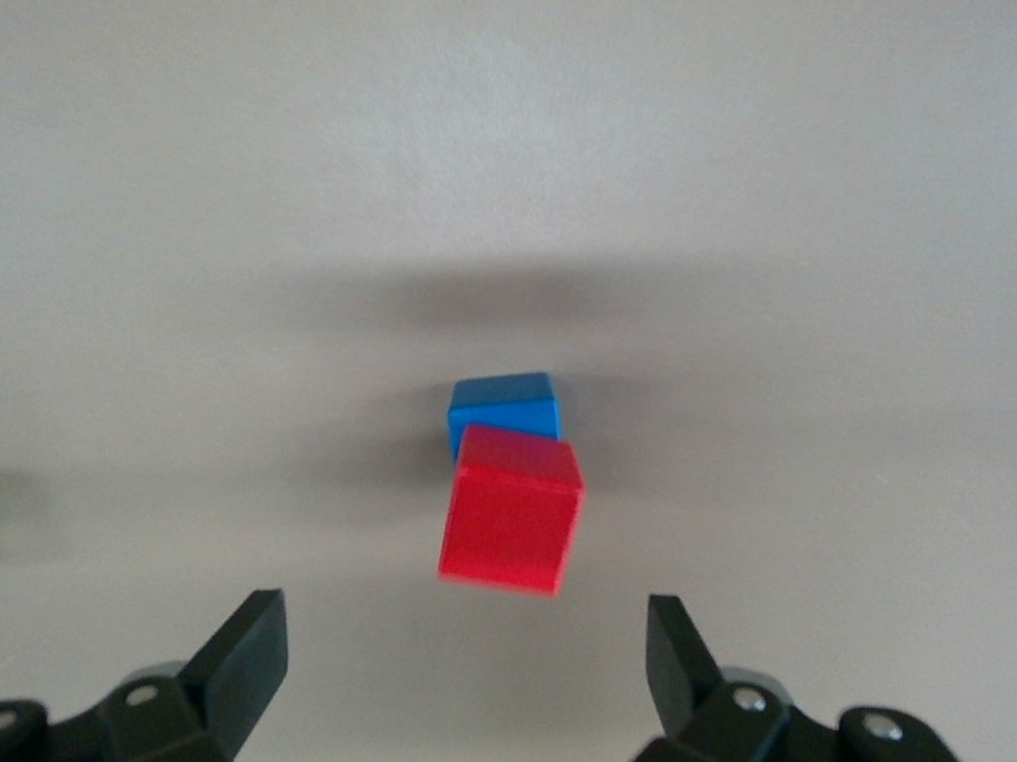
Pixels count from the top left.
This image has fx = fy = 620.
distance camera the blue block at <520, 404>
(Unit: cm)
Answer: 28.8 cm
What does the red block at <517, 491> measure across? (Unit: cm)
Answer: 5.0 cm
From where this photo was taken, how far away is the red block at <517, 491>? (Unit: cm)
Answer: 24.1 cm
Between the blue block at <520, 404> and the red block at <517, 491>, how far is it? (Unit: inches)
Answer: 2.3 in
